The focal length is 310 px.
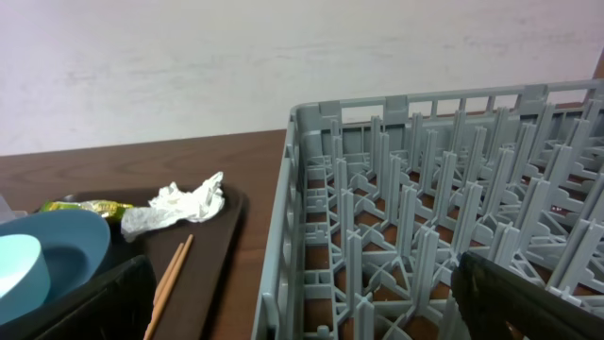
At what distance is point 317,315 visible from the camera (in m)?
0.26

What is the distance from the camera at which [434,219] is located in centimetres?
33.1

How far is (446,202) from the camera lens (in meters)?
0.32

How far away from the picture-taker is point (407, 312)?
0.24 m

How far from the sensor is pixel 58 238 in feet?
1.17

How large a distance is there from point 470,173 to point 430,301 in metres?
0.18

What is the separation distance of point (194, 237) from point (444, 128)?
1.191ft

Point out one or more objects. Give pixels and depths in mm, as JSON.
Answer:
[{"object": "chopsticks", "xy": [171, 275], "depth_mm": 312}, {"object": "rack wall", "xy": [284, 237], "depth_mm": 224}, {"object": "tissue", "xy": [180, 202], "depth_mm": 388}]

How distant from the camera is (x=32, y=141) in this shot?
0.63 metres

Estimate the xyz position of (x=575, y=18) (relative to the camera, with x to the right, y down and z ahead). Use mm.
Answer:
(478, -260, 527)

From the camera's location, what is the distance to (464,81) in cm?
57.6

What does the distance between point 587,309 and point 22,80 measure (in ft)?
2.82

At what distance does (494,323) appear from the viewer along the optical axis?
0.08 meters

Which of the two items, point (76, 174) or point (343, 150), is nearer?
point (343, 150)

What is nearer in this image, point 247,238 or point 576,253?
point 576,253

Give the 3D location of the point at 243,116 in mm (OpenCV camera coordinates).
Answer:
(-112, -103, 609)

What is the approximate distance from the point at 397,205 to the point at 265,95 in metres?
0.36

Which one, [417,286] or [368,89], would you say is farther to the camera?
[368,89]
